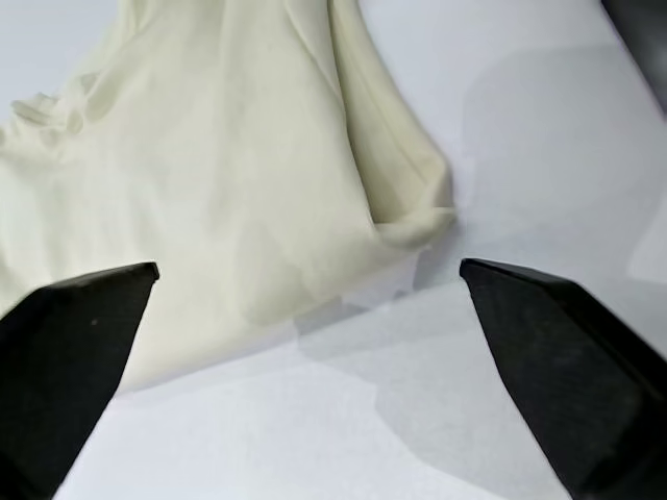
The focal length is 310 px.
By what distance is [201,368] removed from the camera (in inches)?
6.73

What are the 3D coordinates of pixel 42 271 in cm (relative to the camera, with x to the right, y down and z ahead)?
(-21.4, 0.7, 23.3)

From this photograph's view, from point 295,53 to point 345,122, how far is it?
42 millimetres

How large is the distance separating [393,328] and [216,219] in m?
0.102

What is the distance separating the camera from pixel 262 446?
150 millimetres

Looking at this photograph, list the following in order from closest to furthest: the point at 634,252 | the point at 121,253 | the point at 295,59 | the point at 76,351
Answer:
the point at 76,351, the point at 634,252, the point at 295,59, the point at 121,253

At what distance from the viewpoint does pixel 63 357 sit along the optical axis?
0.201ft

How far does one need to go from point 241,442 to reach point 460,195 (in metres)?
0.151

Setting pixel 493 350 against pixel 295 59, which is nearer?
pixel 493 350

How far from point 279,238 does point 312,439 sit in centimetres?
9.0

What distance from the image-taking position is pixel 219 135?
161mm

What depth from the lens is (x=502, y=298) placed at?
77mm

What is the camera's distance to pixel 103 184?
21.0 cm

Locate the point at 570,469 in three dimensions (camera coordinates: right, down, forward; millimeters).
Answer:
(44, 38, 58)

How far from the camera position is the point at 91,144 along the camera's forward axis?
0.722 feet

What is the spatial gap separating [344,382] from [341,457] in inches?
1.22

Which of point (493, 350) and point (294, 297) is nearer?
point (493, 350)

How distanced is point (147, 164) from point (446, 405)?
204 mm

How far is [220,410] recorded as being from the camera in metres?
0.163

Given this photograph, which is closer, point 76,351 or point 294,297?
point 76,351

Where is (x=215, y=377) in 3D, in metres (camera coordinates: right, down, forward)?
(-0.061, 0.061, 0.166)

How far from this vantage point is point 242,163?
154mm

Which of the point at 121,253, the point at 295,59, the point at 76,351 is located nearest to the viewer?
the point at 76,351
